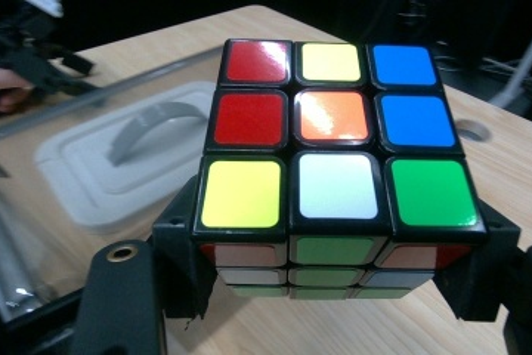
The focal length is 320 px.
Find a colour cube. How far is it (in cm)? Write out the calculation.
Position in the image: (337, 212)
Edges: (201, 165), (469, 176)
Size in pixels = √((469 − 201)² + (176 − 165)²) = 268 px
Real size ≈ 5.2 cm
Depth = focal length × real size / size in pixels = 320 × 5.2 / 268 = 6.2 cm
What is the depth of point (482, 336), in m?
0.241
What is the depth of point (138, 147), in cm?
37.9
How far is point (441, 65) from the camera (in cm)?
189.8
